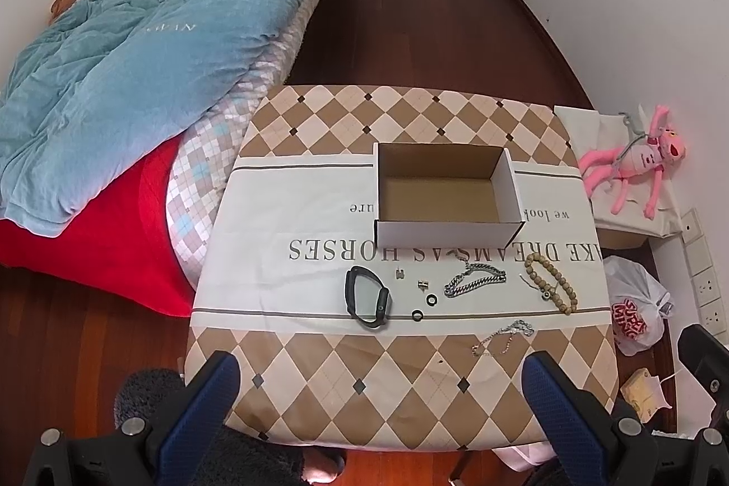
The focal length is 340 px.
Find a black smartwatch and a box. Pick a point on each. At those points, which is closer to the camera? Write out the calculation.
Black smartwatch: pixel (355, 270), depth ~ 42.7 cm
Box: pixel (439, 194), depth ~ 47.7 cm
Compare the depths: 42.7 < 47.7
Closer to the camera: black smartwatch
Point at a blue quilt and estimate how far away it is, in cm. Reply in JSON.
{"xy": [131, 65], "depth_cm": 37.7}
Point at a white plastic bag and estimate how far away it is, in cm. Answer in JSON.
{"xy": [642, 303], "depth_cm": 68.1}
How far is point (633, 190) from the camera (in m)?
0.80
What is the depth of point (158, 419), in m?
0.07
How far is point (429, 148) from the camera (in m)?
0.44
